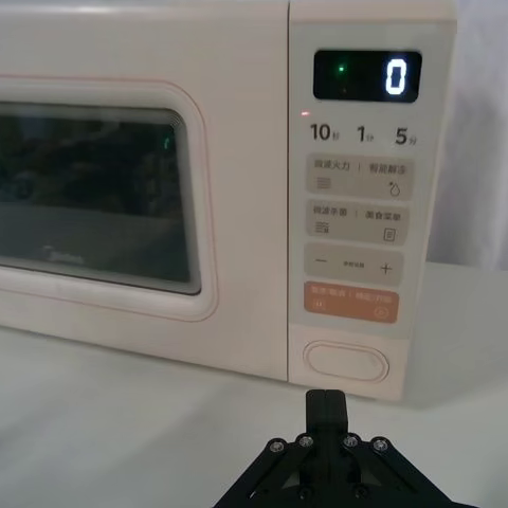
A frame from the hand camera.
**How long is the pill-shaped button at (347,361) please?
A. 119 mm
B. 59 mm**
B

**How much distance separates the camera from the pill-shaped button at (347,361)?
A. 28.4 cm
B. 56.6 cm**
A

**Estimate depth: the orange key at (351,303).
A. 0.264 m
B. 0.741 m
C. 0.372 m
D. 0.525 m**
A

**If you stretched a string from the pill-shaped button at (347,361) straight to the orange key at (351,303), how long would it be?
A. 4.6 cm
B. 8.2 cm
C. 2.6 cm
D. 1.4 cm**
A

